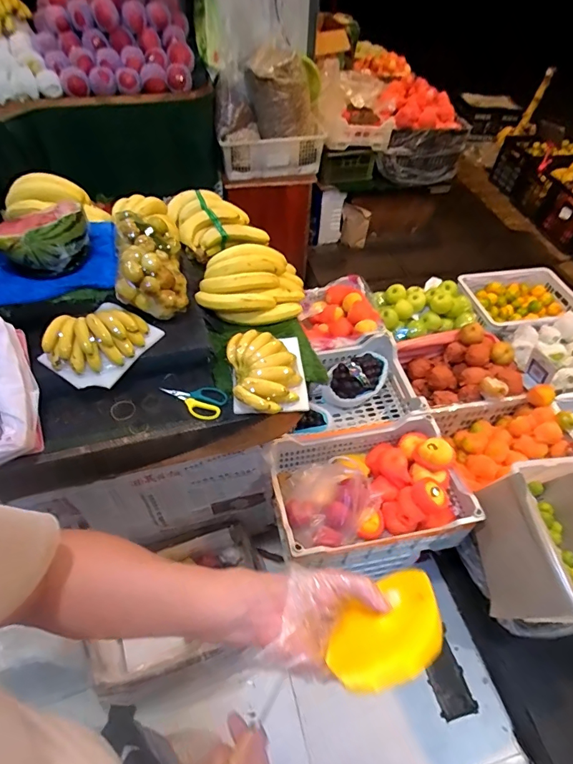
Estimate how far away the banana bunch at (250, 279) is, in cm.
99.5
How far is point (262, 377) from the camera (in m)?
0.850
